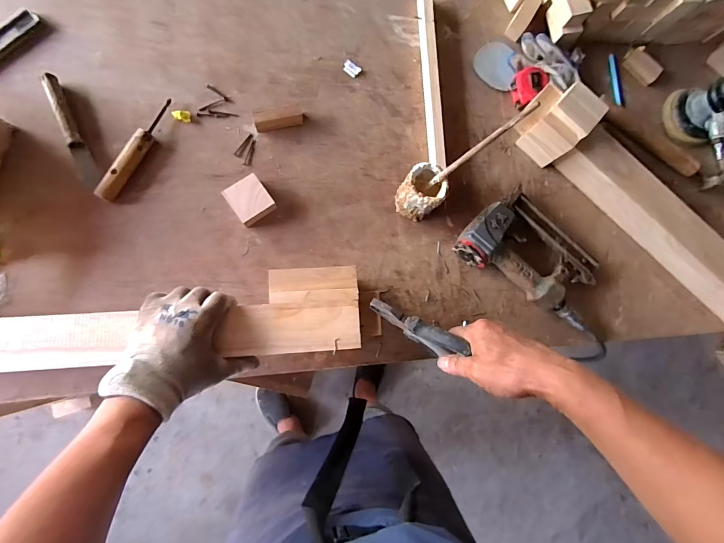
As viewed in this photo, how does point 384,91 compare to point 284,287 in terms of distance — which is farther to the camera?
point 384,91

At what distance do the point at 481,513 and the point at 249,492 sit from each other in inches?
40.70

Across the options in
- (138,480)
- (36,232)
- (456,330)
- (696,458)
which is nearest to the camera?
(696,458)

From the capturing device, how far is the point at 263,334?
17.68 inches

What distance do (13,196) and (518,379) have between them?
737 millimetres

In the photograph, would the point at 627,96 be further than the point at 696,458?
Yes

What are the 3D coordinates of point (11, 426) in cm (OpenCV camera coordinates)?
(-120.6, 53.5, 121.3)

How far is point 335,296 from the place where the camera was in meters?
0.464

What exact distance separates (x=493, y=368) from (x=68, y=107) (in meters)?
0.710

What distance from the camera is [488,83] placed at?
65.4 cm

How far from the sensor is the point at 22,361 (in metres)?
0.420

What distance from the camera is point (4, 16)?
0.551 m

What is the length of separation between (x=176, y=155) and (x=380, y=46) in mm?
403

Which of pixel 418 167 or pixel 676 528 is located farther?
pixel 418 167

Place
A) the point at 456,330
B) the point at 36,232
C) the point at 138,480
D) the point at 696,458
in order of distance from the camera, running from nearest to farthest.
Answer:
the point at 696,458
the point at 456,330
the point at 36,232
the point at 138,480

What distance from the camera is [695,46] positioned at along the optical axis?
2.314ft

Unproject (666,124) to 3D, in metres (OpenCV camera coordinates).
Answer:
(0.584, -0.282, 0.677)

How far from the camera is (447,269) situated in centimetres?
61.5

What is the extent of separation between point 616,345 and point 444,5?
4.200 ft

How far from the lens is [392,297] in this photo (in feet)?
1.949

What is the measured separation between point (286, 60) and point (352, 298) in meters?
0.439

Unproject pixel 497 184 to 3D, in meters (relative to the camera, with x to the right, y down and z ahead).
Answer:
(0.247, -0.159, 0.644)

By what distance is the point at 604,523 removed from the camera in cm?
119.7
